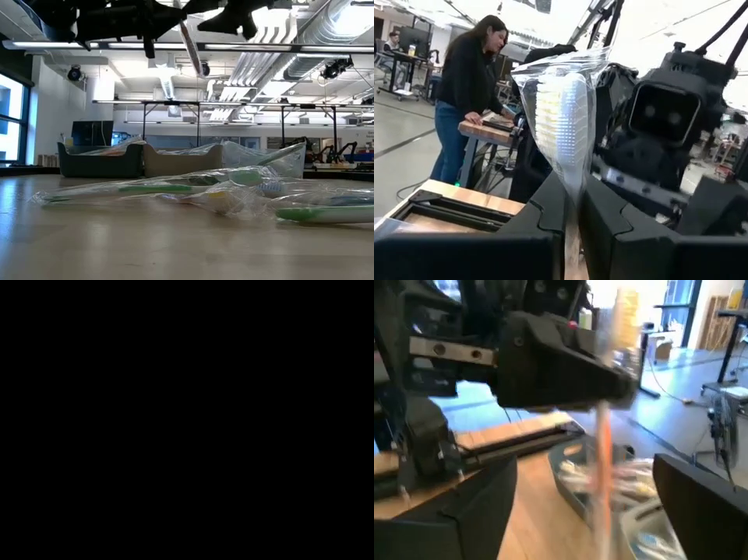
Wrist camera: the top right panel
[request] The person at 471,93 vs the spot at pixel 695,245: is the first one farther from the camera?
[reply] yep
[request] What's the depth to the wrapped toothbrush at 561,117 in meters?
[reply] Close to 0.08 m.
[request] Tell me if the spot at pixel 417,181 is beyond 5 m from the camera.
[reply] nope
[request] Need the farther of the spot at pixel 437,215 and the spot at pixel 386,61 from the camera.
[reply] The spot at pixel 386,61 is deeper.
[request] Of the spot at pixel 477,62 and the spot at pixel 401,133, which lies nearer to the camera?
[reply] It's the spot at pixel 477,62.
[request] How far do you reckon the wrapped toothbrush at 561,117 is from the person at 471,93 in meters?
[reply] Estimated: 1.62 m.
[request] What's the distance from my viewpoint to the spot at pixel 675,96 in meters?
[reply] Somewhere near 0.19 m.
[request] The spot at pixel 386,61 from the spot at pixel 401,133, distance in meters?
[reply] Around 2.74 m.
